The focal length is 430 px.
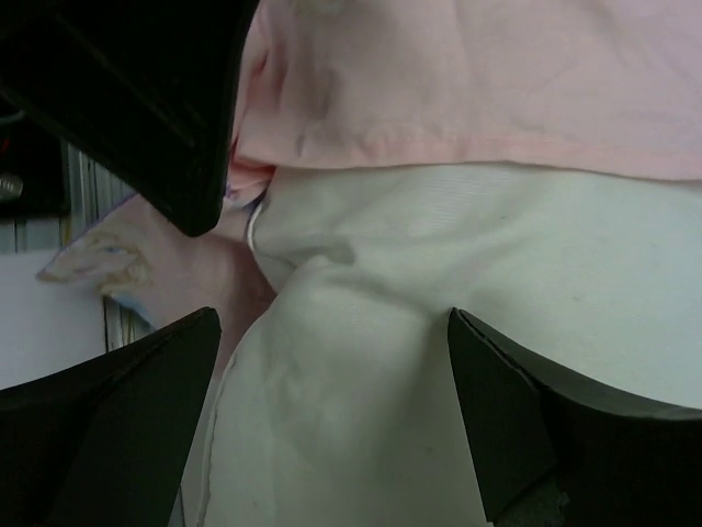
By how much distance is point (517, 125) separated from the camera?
15.7 centimetres

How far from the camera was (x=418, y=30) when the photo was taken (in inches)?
6.19

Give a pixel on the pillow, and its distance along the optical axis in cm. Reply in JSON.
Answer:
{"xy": [439, 329], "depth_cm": 14.9}

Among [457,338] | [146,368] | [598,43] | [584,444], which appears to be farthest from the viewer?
[598,43]

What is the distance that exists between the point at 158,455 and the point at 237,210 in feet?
0.368

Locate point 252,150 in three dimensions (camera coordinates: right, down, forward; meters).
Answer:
(-0.040, -0.048, 0.173)

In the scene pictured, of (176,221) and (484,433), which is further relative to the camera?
(176,221)

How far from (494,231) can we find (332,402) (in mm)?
83

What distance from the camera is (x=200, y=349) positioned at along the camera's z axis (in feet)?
0.426

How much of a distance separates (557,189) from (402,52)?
76 millimetres

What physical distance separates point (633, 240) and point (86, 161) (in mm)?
357

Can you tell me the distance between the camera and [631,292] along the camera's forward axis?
0.154 metres

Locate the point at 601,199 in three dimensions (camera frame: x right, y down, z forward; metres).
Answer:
(0.095, -0.027, 0.161)

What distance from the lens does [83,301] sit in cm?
30.3

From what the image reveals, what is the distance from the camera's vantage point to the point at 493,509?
4.12 inches

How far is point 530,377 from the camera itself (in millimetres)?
87

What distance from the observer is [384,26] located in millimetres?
158
